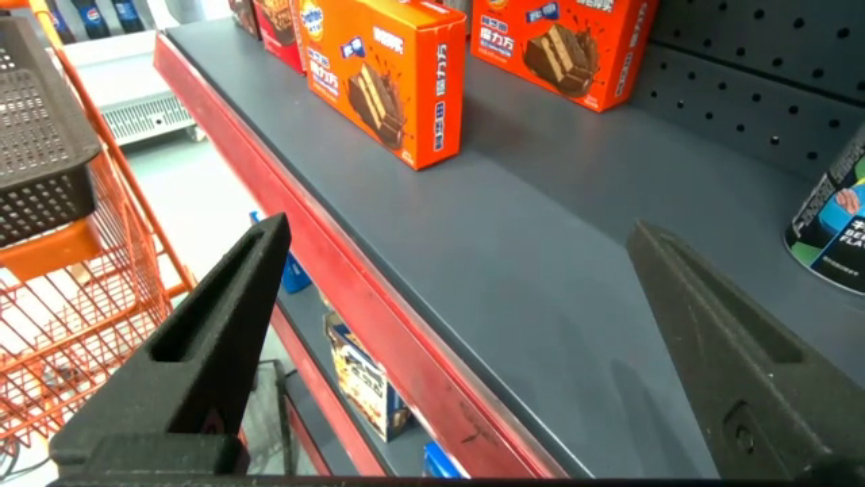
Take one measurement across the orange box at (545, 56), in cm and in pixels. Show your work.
Physical size ≈ 17.8 cm
Endpoints: (476, 56), (641, 56)
Apparent size = 641 - 476 = 165 px
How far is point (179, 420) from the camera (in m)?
0.07
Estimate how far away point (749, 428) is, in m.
0.08
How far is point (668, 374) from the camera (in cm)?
22.3
